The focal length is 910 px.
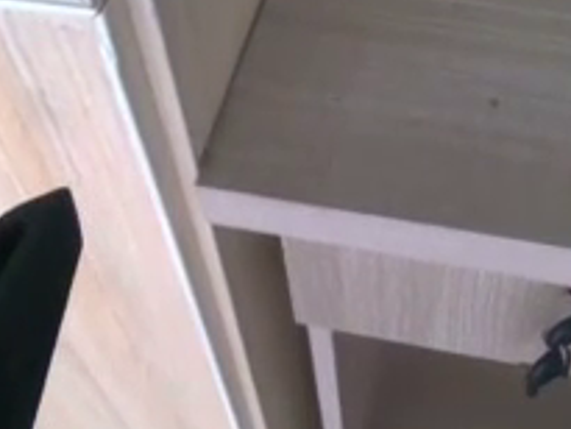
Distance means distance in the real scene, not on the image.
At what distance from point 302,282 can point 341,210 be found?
0.099 m

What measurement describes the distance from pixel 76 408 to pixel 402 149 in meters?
0.337

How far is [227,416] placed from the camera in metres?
0.581

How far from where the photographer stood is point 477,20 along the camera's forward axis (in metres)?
0.430

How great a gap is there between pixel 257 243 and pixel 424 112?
131 millimetres

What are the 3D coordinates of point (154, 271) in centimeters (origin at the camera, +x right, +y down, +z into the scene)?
(-6.0, 2.8, 42.9)

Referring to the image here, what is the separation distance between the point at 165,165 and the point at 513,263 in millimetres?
149

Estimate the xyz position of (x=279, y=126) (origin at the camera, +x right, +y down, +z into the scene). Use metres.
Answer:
(-0.001, -0.038, 0.401)

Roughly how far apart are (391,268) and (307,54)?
10.8 cm

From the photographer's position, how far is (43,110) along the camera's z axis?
1.116ft

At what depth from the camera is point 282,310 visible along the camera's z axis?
0.581 meters

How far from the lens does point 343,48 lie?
0.424m

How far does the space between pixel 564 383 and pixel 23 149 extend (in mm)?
716

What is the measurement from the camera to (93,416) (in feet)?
2.059

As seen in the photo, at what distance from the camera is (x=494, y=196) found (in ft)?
1.225

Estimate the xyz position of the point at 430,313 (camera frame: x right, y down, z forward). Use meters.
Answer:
(0.075, 0.051, 0.455)

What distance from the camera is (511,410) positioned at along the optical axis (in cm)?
91.8

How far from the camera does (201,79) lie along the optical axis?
37.5 centimetres
